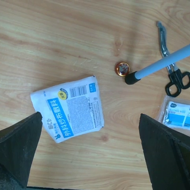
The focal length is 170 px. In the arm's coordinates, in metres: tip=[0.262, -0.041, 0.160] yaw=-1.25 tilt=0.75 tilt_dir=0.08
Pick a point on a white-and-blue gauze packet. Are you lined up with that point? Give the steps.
White-and-blue gauze packet: at (69, 107)
Going straight down, the gripper lands at: (71, 93)
Error right in the image ≈ -0.005 m
Error up in the image ≈ -0.024 m
Image right, in the arm's axes = (cos(yaw), sin(yaw)) = (cos(-1.25), sin(-1.25)) = (0.315, -0.949)
Image up, in the arm's axes = (-sin(yaw), cos(yaw)) = (0.949, 0.315)
Move = error right × image right + error up × image up = -0.005 × (0.315, -0.949) + (-0.024) × (0.949, 0.315) = (-0.024, -0.003) m
New position = tip + move = (0.262, -0.041) + (-0.024, -0.003) = (0.238, -0.044) m
Length of the move = √((-0.024)² + (-0.003)²) = 0.024 m
Lined up (within 0.02 m)? 0.024 ≥ 0.02, so no
